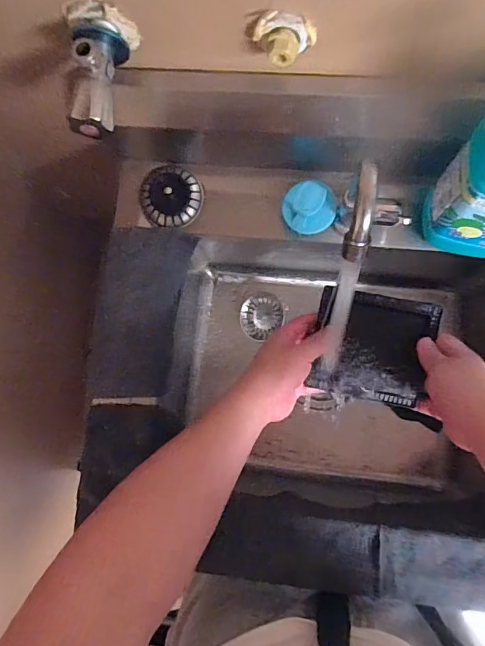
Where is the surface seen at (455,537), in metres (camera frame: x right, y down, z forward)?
(0.225, 0.227, 0.459)

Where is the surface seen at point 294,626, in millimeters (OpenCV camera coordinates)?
(51, 300, 430)

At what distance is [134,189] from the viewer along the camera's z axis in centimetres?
51.0

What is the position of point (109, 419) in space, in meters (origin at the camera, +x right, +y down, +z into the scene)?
(-0.151, 0.109, 0.493)

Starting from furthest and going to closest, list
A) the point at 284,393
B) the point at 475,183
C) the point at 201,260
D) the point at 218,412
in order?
the point at 201,260
the point at 284,393
the point at 218,412
the point at 475,183

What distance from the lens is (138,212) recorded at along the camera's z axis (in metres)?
0.515

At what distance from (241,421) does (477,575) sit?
29.9 centimetres

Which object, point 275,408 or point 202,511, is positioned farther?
point 275,408

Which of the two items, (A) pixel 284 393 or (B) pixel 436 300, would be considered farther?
(B) pixel 436 300

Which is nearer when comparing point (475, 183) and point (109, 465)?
point (475, 183)

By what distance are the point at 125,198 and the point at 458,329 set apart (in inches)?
20.66

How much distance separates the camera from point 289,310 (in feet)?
2.222

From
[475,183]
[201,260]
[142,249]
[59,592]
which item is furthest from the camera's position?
[201,260]

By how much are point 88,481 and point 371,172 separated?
1.390 ft

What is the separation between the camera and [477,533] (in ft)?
1.503

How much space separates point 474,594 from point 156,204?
1.772ft

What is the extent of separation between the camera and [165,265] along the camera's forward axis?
1.679ft

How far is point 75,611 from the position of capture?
0.903 feet

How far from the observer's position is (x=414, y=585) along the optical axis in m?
0.451

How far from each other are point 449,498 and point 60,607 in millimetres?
421

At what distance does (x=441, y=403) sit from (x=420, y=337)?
0.294ft

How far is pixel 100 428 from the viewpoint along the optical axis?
1.604 feet

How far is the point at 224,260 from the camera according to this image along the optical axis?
0.689 meters
